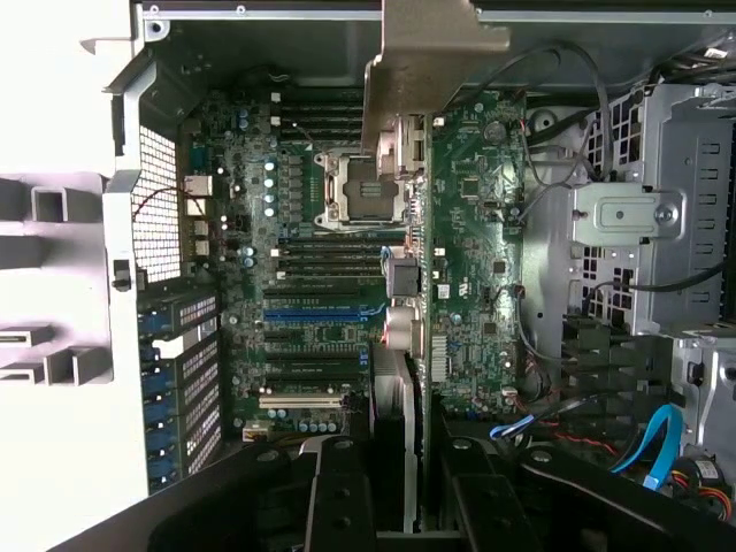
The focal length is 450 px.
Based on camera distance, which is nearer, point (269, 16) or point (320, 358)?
point (269, 16)

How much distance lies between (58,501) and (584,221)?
22.34 inches

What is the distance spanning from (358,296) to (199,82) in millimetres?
222

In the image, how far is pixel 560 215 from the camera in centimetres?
43.5

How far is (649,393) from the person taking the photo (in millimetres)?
356

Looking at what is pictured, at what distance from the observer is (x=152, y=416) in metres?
0.299

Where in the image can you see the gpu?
(406, 281)

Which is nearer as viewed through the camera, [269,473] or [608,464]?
[269,473]

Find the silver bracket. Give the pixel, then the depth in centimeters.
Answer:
(431, 64), 9.7 centimeters

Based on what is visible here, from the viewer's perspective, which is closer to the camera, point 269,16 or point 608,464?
point 269,16

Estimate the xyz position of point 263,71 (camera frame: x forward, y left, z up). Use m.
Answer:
(0.375, 0.086, 0.175)

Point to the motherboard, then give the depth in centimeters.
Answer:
(484, 289), 42.7 centimeters

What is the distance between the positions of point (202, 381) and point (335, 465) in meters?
0.312

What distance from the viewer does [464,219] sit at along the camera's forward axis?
16.62 inches

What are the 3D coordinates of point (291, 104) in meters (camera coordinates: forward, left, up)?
(0.405, 0.067, 0.159)

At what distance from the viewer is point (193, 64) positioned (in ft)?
1.106

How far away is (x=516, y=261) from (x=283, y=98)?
0.261 meters

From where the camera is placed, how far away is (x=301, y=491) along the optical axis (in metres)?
0.098

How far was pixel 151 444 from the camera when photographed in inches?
11.84

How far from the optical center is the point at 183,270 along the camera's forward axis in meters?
0.390
